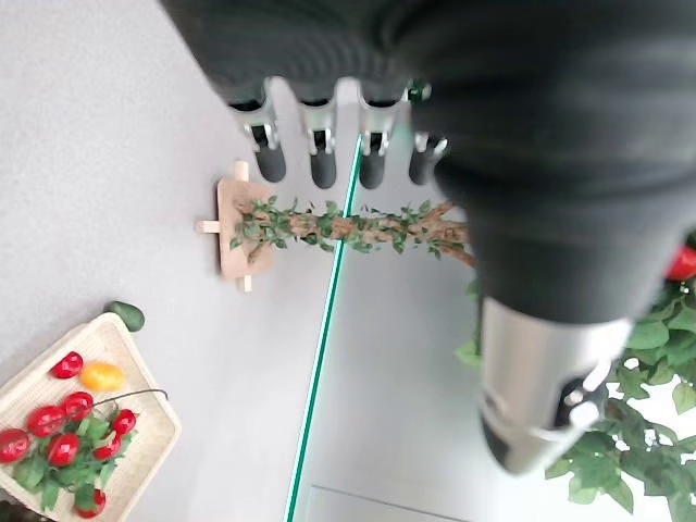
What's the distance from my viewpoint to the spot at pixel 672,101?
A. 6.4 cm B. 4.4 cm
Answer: B
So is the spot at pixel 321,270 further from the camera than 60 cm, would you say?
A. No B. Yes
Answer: B
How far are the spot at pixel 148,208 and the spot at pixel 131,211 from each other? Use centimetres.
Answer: 2.4 cm.
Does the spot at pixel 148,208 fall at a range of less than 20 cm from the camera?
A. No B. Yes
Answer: A
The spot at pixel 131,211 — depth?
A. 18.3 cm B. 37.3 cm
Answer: B
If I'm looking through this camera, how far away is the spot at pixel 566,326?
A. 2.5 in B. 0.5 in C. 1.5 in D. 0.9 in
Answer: A
